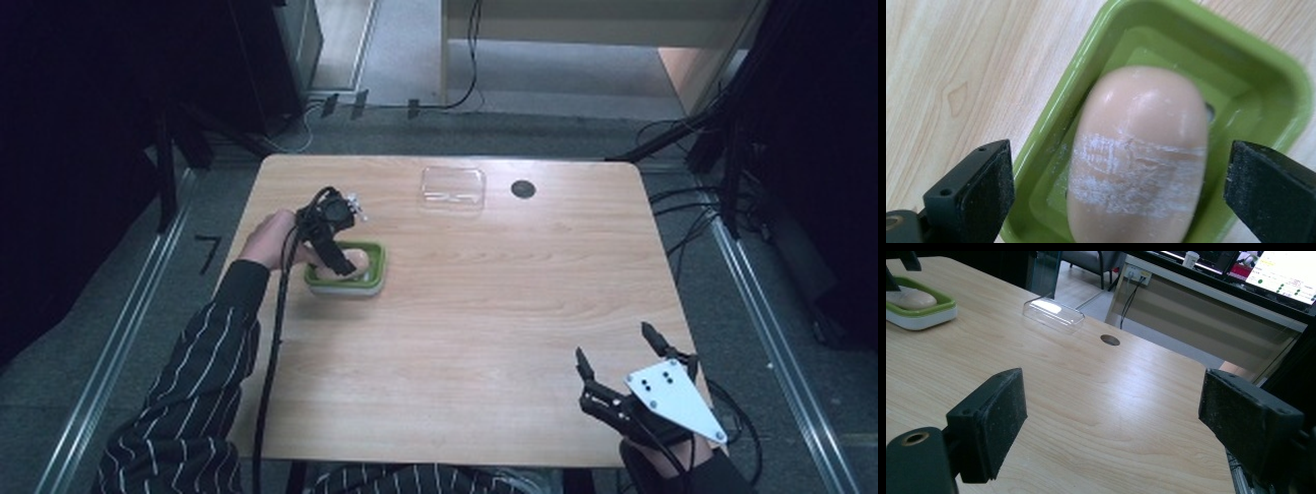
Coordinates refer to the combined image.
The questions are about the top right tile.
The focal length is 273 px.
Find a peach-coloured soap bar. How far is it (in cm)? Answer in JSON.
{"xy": [1139, 171], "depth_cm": 10.6}
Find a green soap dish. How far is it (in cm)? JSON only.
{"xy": [1265, 81], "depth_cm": 11.0}
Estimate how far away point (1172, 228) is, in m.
0.112
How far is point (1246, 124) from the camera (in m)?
0.123
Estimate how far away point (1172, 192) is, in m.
0.108
